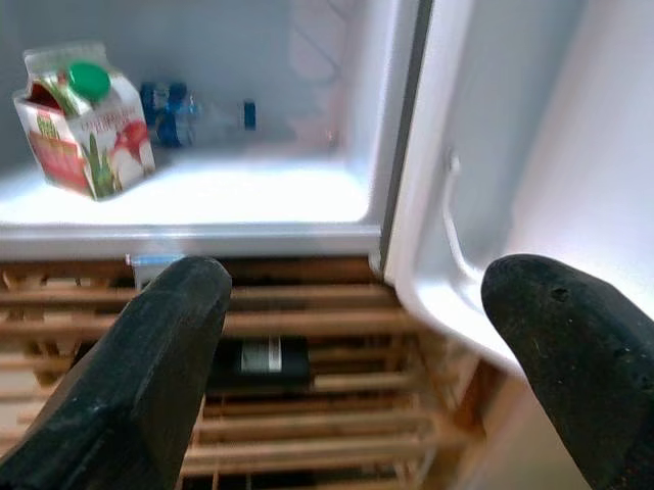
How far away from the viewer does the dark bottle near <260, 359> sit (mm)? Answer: 459mm
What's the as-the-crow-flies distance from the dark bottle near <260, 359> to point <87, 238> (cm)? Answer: 22.2cm
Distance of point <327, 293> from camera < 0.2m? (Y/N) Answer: N
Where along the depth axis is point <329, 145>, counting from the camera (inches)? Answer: 18.7in
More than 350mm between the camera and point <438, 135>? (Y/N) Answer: N
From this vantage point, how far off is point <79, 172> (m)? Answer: 0.340m
